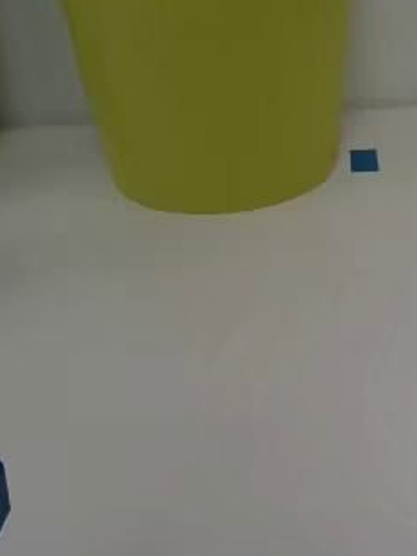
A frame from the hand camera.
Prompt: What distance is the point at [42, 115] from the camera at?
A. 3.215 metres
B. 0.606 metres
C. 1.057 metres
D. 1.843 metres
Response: B.

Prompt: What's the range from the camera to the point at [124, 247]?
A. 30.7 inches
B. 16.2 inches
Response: B.

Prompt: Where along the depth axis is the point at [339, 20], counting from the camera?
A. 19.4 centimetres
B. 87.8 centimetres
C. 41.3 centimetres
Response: C.

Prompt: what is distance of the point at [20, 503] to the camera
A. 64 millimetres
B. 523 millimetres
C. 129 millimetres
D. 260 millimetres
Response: D.

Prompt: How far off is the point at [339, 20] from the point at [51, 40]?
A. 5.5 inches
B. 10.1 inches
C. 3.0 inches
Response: B.

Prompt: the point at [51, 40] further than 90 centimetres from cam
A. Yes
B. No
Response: B.

